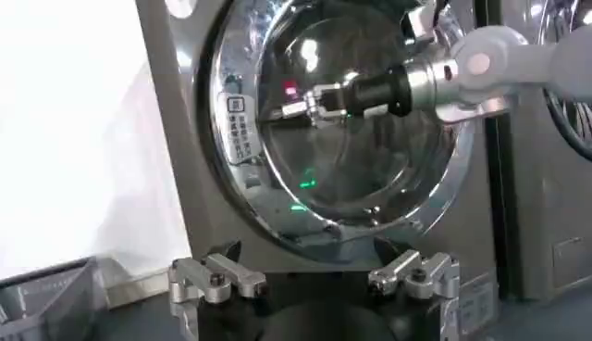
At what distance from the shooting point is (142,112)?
3.813ft

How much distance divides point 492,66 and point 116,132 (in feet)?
3.961

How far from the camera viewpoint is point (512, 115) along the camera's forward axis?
2.355ft

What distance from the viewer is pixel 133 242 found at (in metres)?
1.182

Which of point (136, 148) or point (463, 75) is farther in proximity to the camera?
point (136, 148)

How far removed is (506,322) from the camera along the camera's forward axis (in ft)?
2.417

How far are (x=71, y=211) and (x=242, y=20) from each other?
41.14 inches

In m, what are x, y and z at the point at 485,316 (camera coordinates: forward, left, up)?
(0.719, -0.447, -0.337)

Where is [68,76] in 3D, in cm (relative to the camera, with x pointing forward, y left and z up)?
(107.0, 80.6, 34.6)

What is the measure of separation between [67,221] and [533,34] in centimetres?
151.6

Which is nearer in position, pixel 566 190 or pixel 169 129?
pixel 169 129

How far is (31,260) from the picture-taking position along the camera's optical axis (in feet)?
3.519

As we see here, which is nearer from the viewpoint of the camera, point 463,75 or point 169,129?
point 463,75

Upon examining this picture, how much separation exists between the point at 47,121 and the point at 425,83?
1.254 m

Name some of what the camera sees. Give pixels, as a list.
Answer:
- dryer door [362, 157]

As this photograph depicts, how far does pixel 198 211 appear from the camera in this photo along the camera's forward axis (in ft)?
1.676

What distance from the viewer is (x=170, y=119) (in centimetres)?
50.2

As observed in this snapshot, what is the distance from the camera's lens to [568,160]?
760 millimetres
